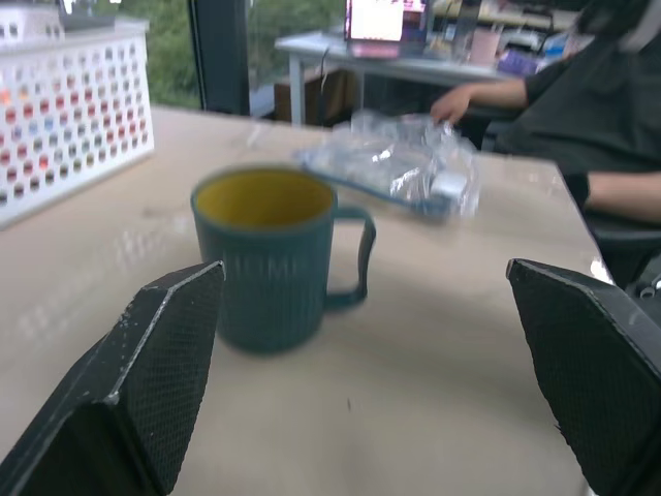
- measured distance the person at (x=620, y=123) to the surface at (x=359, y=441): 38.0 inches.
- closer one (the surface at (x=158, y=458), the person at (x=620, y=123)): The surface at (x=158, y=458).
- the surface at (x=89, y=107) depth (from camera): 15.6 inches.
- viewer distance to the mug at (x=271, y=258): 7.9 inches.
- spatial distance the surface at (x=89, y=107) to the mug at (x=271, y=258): 12.6 inches.
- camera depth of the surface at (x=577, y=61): 35.5 inches.
